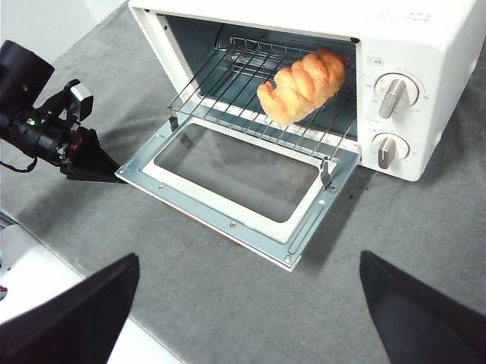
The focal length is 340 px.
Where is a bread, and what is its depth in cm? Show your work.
Position in the image: (314, 77)
Edges: (265, 112), (344, 58)
Size in the image = sqrt((344 - 265)**2 + (112 - 58)**2) = 96 px
Physical size ~ 10.6 cm
Distance from the camera = focal length * physical size / size in the image = 340 * 10.6 / 96 = 37.5 cm
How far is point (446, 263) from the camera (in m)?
0.35
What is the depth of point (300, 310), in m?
0.36
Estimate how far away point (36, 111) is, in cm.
43.1
